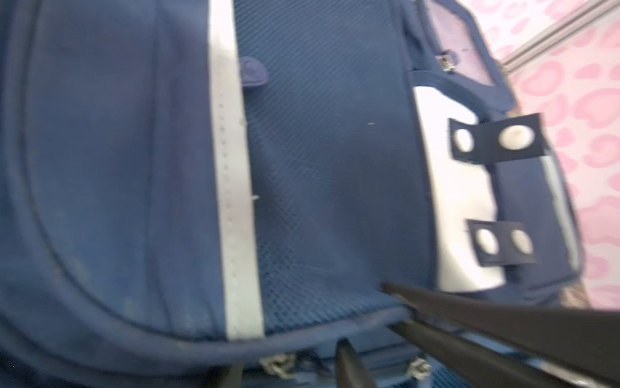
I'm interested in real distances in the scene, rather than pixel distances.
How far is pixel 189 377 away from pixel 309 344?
0.039 meters

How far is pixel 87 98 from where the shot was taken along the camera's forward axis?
0.064m

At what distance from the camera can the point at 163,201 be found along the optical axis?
67mm

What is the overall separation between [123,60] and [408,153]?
0.132 metres

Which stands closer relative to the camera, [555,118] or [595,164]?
[595,164]

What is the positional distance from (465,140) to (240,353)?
192 millimetres

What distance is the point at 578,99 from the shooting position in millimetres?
608

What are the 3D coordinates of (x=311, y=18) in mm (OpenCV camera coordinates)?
(0, -82, 135)

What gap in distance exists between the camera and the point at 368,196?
12.4cm

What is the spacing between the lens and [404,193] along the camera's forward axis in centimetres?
13.8

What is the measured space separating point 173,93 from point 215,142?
0.020 metres

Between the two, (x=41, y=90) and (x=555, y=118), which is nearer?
(x=41, y=90)

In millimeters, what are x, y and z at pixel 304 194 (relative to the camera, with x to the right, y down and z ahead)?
(-3, 0, 103)

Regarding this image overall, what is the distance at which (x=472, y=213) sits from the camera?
0.583 ft

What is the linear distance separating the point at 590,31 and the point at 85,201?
0.887m

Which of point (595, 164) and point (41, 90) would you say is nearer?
point (41, 90)

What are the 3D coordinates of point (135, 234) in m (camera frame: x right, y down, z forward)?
(-0.045, 0.010, 0.064)

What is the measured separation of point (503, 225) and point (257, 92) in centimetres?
18.4

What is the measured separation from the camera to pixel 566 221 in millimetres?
257

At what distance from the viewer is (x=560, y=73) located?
637mm

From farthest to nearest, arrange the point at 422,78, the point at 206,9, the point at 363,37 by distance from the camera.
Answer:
the point at 422,78 → the point at 363,37 → the point at 206,9

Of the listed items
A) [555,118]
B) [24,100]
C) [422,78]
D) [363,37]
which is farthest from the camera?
[555,118]

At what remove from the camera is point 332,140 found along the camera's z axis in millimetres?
119
